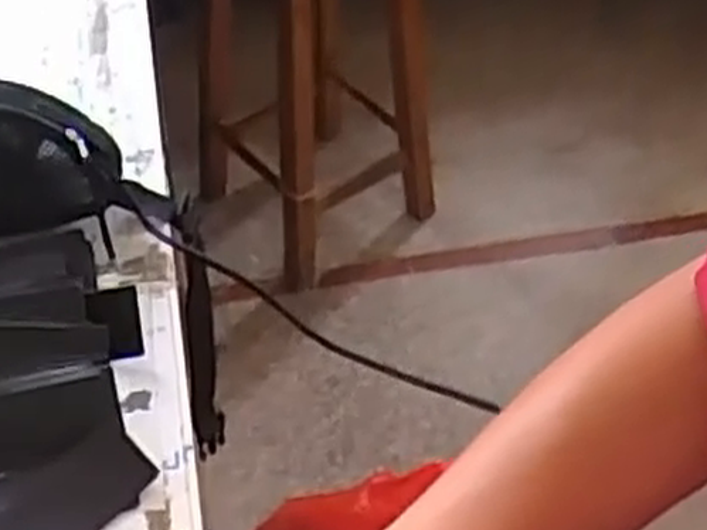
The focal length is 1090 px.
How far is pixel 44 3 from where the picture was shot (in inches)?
41.65

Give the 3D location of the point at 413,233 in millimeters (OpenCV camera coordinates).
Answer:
(98, -54, 1825)

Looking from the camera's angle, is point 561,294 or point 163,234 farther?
point 561,294

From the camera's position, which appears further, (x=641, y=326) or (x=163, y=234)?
(x=163, y=234)

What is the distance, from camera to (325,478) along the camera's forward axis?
1.490m

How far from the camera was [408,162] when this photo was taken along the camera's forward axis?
175.3 cm

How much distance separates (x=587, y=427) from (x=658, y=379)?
36mm

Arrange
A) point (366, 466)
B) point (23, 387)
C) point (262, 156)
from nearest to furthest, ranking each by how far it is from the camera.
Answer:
point (23, 387) → point (366, 466) → point (262, 156)

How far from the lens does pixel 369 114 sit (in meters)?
1.825

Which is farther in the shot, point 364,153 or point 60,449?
point 364,153

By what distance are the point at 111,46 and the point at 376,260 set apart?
3.181ft

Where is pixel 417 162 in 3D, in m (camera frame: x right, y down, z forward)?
(0.103, -0.168, 1.775)

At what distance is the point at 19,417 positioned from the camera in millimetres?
618

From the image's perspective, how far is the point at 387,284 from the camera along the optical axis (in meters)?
1.765

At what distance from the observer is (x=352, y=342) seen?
1660 mm

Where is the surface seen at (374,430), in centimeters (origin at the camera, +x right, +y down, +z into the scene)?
(2.9, 23.1, 155.1)

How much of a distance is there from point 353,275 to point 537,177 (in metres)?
0.366

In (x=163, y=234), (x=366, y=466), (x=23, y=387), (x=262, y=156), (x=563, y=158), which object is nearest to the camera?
(x=23, y=387)

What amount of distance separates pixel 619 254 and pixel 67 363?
1.336 meters

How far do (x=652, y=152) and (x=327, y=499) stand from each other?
975mm

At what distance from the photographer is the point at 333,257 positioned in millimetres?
1889

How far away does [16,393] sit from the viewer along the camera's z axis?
61.7 centimetres

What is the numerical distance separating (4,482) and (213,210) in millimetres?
1188
